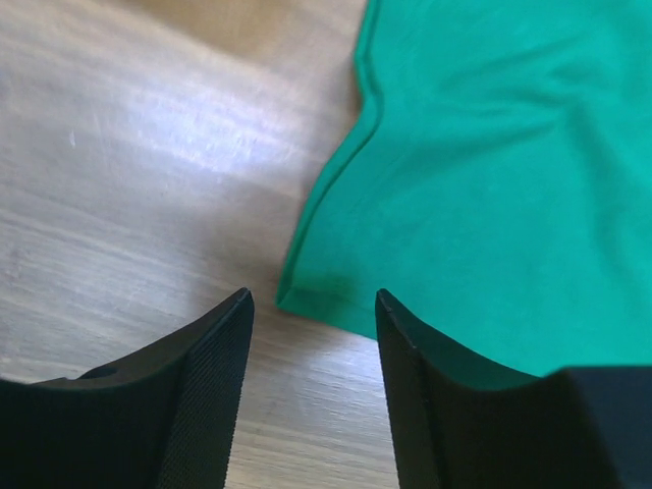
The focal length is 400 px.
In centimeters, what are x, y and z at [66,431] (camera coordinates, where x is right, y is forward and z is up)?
(-3.2, 4.9, -2.3)

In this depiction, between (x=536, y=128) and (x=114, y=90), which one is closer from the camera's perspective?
(x=114, y=90)

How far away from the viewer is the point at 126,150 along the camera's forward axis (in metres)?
0.144

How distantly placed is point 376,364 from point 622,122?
0.154m

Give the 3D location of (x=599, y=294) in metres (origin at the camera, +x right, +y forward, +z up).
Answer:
(0.128, 0.187, -0.021)

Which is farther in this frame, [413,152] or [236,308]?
[413,152]

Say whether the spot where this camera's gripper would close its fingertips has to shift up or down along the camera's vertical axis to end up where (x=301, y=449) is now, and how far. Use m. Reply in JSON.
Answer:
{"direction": "down", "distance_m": 0.068}

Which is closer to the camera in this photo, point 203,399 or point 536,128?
point 203,399

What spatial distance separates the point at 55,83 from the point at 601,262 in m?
0.236

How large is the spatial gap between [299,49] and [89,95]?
77 millimetres

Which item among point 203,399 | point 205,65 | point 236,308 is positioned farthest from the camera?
point 205,65

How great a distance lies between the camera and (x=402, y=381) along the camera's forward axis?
0.089m

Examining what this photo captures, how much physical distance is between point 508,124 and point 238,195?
0.116m

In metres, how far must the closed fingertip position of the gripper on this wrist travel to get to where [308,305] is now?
0.014

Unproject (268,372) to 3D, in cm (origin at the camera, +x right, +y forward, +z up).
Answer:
(-2.5, 16.4, -5.1)

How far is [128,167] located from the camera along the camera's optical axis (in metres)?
0.145

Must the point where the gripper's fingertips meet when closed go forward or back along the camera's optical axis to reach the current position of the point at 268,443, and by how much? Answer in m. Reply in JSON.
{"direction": "forward", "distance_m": 0.019}

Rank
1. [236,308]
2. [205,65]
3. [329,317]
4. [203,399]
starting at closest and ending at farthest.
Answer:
[203,399], [236,308], [205,65], [329,317]

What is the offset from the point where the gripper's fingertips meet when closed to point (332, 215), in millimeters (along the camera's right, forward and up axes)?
(8, 11, 32)

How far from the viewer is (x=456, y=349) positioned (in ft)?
0.294

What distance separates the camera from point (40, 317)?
146 millimetres

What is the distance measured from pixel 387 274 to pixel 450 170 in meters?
0.051

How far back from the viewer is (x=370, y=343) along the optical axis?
0.560 ft

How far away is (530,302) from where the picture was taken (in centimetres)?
18.1

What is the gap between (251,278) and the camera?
15.8 cm

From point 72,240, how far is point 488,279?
0.168 m

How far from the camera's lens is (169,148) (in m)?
0.146
